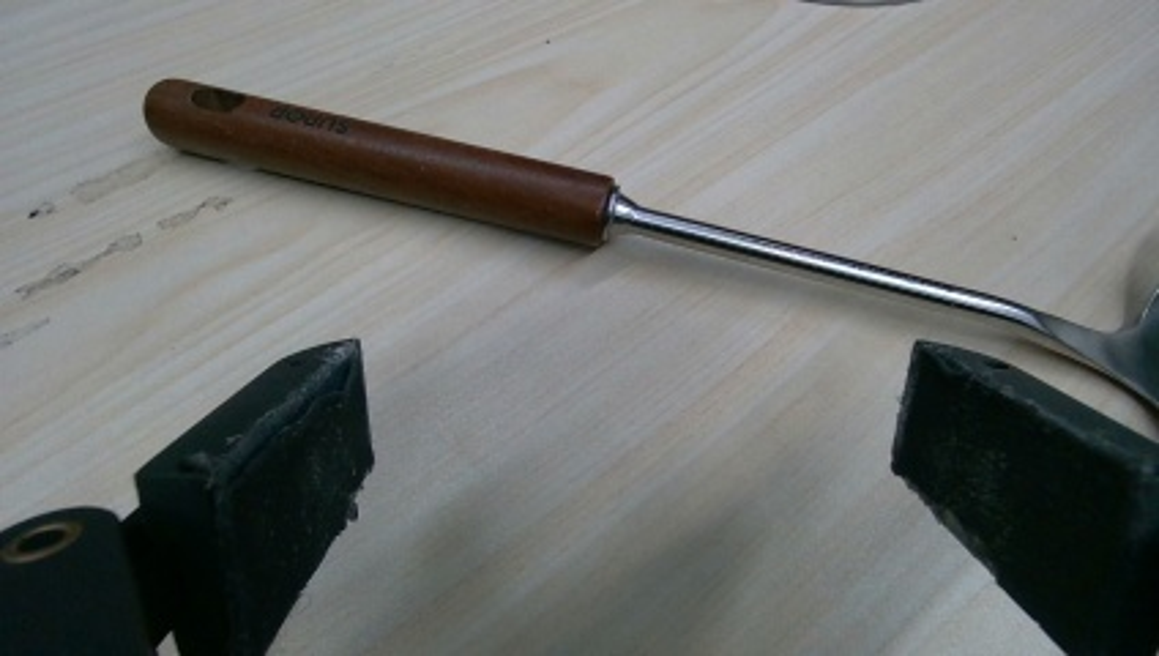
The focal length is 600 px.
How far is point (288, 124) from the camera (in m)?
0.154
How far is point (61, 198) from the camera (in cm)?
16.3
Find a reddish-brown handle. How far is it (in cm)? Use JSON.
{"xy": [476, 184], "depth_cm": 15.0}
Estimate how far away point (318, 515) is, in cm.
7.6
